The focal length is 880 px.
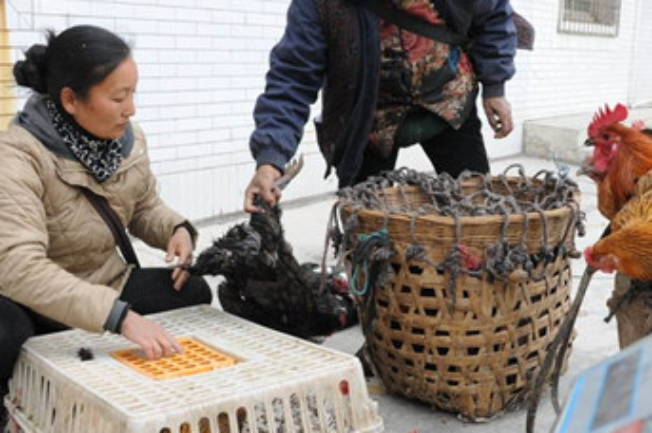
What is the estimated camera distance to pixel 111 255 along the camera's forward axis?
3146 millimetres

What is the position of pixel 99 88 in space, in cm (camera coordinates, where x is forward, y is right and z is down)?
(276, -69, -39)

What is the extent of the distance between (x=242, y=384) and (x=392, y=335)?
0.78m

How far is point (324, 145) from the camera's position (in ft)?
11.7

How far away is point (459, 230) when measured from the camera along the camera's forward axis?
273cm

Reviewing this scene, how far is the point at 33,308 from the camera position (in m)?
2.69

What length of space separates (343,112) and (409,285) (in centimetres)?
86

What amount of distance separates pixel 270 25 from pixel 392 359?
3642mm

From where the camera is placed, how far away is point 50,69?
2.83 meters

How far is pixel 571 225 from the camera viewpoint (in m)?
2.93

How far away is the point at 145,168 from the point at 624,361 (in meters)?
2.49

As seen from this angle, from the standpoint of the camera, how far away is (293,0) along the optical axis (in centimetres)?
339

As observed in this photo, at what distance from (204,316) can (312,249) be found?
218 centimetres

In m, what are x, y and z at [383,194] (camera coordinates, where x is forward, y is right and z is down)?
(3.27, 0.21, -0.08)

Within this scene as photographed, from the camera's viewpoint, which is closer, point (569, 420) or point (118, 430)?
point (569, 420)

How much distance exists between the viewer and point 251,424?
2.33 metres

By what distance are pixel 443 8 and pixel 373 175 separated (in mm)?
705

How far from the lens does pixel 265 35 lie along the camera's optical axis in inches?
241

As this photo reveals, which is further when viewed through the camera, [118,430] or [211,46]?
[211,46]

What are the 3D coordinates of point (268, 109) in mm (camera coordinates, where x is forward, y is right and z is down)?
(3257, -205, -390)

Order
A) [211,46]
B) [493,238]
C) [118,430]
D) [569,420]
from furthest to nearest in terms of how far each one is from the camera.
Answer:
[211,46], [493,238], [118,430], [569,420]

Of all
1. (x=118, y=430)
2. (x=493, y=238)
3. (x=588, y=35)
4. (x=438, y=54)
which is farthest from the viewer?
(x=588, y=35)

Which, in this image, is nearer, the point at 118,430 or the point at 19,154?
the point at 118,430
